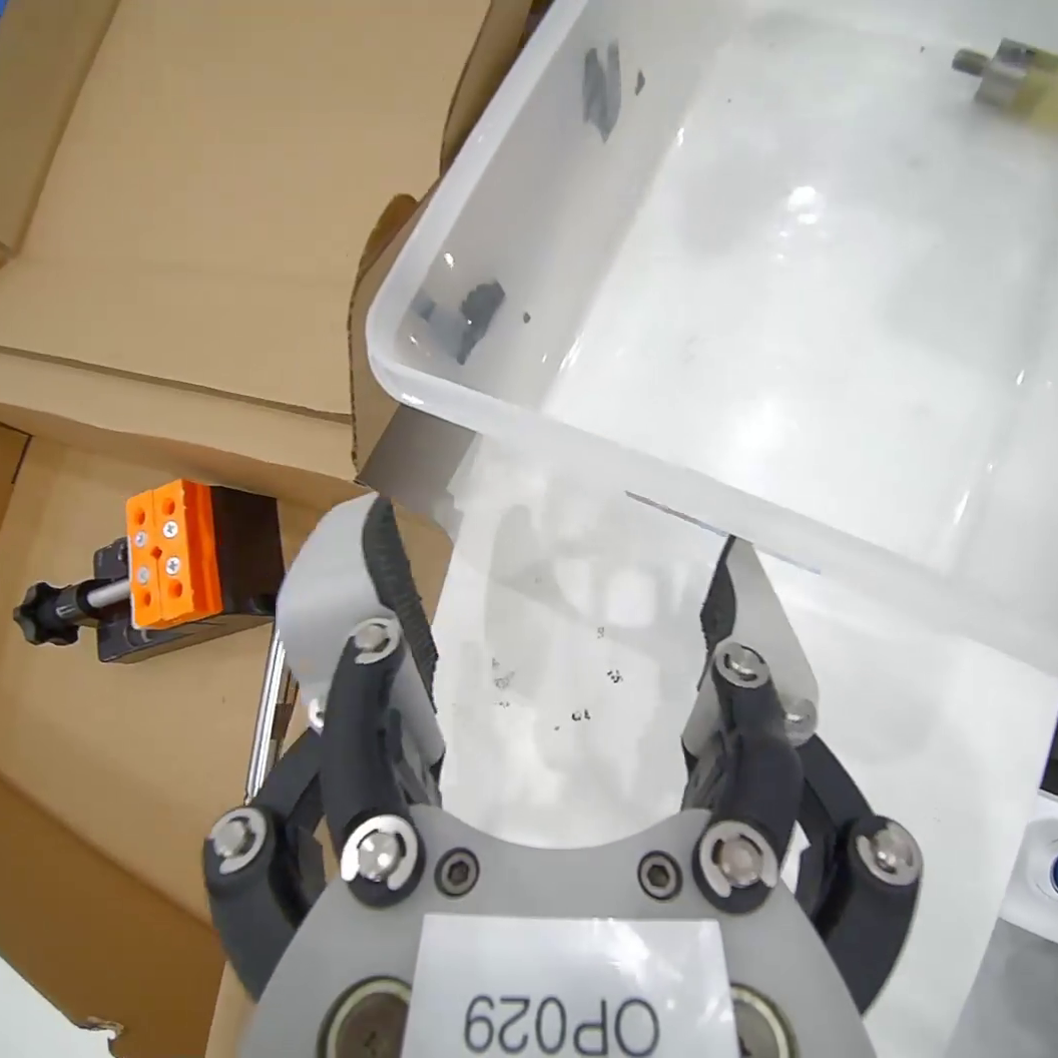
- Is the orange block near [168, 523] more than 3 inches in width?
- No.
